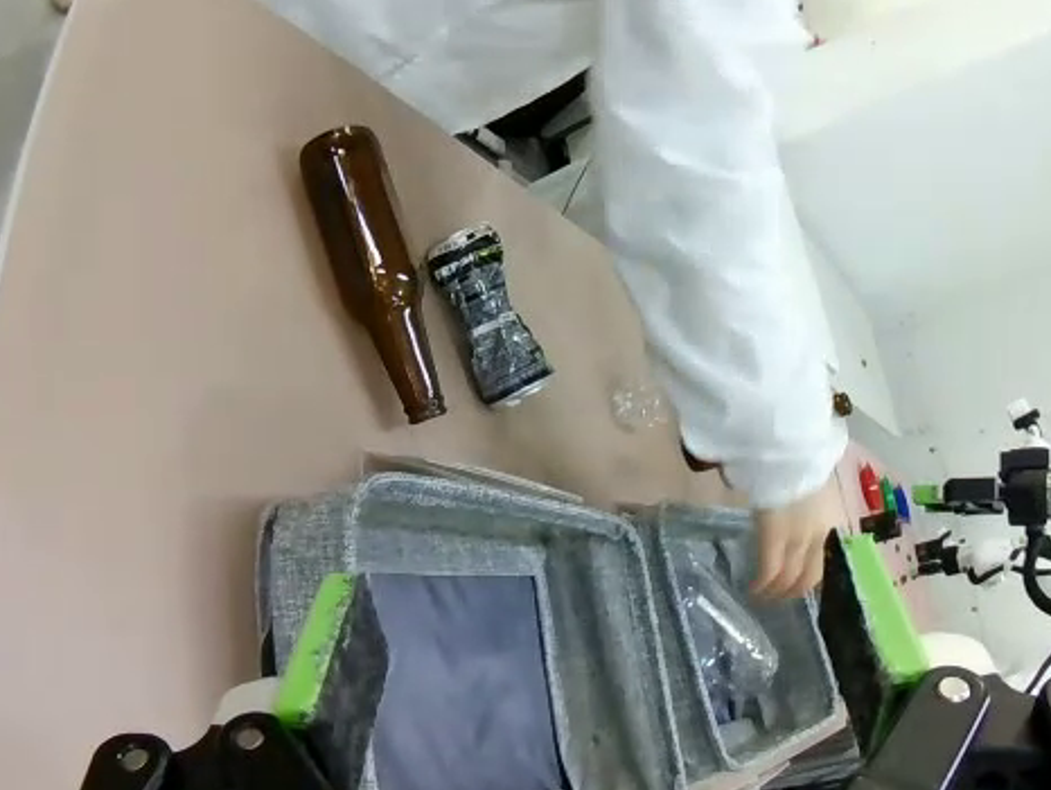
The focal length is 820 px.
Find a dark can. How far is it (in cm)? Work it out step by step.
Location: (488, 319)
Opposite edges: (455, 235), (521, 399)
Size in pixels = sqrt((521 - 455)^2 + (399 - 235)^2) = 177 px
Real size: about 12.7 cm
Distance = focal length * real size / size in pixels = 820 * 12.7 / 177 = 58.8 cm
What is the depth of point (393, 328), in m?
0.498
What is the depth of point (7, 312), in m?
0.312
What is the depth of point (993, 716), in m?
0.090
